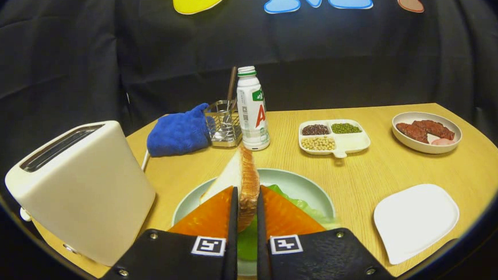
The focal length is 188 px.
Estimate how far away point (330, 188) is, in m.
0.252
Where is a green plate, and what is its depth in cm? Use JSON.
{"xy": [303, 185], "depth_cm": 24.6}
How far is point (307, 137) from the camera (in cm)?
41.1
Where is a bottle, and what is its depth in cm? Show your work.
Location: (253, 109)
Opposite edges: (237, 111), (264, 106)
Size in pixels = sqrt((264 - 237)^2 + (111 - 106)^2) = 27 px
Actual size: about 5.8 cm
Distance from the camera = focal length * actual size / size in pixels = 188 * 5.8 / 27 = 40.4 cm
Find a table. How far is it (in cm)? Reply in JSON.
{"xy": [393, 170], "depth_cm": 25.2}
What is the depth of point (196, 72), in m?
0.691
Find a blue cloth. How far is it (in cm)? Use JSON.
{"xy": [178, 133], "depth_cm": 41.0}
